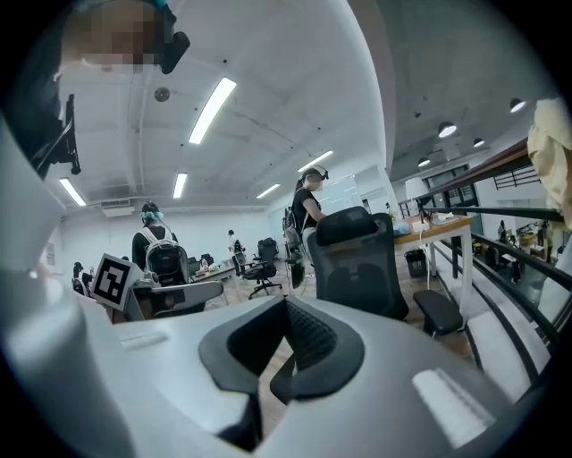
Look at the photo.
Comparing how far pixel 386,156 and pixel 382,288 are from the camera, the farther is pixel 386,156.
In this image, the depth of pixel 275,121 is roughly 279 cm.
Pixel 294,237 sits 130 cm from the camera.
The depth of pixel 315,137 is 373 cm.
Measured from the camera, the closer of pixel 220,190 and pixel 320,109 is pixel 320,109.
